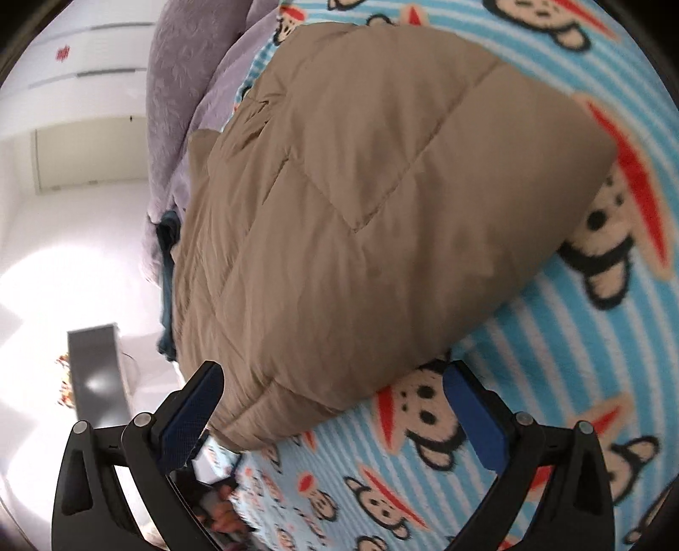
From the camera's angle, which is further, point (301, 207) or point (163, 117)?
point (163, 117)

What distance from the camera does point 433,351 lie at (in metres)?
0.10

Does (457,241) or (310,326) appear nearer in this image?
(457,241)

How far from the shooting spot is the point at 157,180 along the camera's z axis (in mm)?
617

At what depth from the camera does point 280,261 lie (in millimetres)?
118

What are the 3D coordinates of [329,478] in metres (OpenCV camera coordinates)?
(-0.003, 0.186, 0.207)

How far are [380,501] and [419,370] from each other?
132mm

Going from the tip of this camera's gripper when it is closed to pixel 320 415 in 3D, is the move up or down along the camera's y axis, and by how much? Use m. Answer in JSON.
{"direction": "down", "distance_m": 0.043}

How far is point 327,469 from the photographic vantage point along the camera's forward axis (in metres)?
0.21

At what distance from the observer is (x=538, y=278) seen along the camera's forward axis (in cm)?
8.0

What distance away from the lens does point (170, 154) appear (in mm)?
542

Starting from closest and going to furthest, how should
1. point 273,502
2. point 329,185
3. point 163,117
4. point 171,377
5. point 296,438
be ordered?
point 329,185 < point 296,438 < point 273,502 < point 163,117 < point 171,377

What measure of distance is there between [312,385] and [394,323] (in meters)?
0.05

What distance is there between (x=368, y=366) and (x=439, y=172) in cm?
8.2

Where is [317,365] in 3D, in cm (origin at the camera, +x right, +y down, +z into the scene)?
(-0.7, 3.5, 11.5)

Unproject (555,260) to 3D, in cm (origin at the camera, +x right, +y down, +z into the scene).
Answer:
(8.6, -1.1, 7.3)

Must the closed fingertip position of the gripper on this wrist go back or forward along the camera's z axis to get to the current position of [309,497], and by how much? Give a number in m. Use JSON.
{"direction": "forward", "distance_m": 0.119}

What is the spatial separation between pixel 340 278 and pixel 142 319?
78.21 inches

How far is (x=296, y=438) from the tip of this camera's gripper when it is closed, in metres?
0.17

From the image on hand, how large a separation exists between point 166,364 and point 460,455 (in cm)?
185.5

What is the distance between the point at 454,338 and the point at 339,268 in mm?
52

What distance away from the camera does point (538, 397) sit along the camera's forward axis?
0.260ft

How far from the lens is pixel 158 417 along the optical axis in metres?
0.06

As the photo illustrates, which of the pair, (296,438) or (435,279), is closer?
(435,279)

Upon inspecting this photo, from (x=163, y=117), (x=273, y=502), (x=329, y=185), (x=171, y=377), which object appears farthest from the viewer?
(x=171, y=377)

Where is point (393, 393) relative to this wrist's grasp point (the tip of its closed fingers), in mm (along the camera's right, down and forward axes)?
(35, 25, 14)

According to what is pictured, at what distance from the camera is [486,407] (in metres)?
0.07
